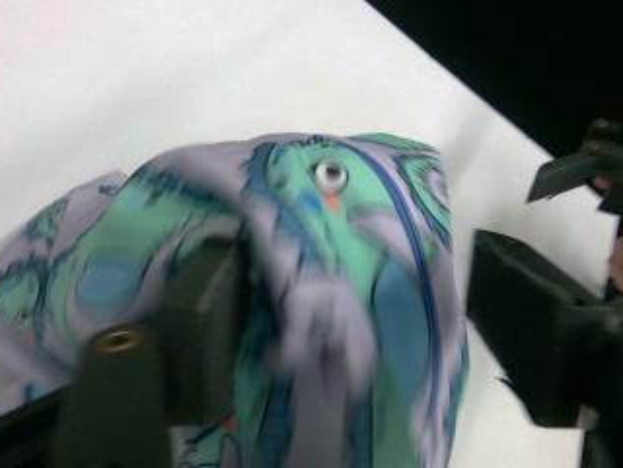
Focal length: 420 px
**Question:** What's the depth of the surface at x=187, y=299 in this frame?
A) 34 mm
B) 74 mm
**Answer:** B

**Question:** Between the surface at x=127, y=160 and the surface at x=168, y=38, which is at greater depth?
A) the surface at x=127, y=160
B) the surface at x=168, y=38
**Answer:** B

**Question:** The surface at x=123, y=86 and the surface at x=271, y=100: which of them is farther from the lens?
A) the surface at x=271, y=100
B) the surface at x=123, y=86
**Answer:** A

**Question:** camera distance: the surface at x=67, y=67 less than the surface at x=326, y=392?
A) No
B) Yes
**Answer:** A

**Question:** What's the spatial distance between the surface at x=127, y=160 and the surface at x=123, y=86?
A) 35 mm
B) 22 mm
C) 56 mm
**Answer:** C

